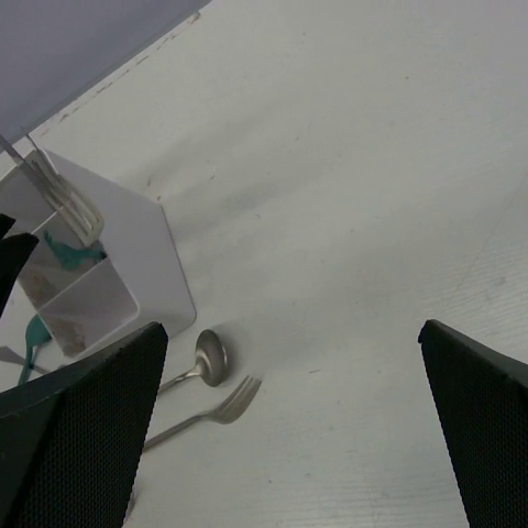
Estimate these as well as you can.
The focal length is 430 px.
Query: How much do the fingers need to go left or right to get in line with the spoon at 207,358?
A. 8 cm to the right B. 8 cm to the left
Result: B.
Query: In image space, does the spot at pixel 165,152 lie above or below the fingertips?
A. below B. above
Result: B.
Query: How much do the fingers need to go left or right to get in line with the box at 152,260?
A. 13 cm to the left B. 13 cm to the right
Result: A.
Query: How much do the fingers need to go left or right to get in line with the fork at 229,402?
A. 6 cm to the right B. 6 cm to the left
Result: B.
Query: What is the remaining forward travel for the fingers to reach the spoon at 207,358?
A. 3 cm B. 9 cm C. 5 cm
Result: B.
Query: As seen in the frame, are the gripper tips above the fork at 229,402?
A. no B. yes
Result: B.
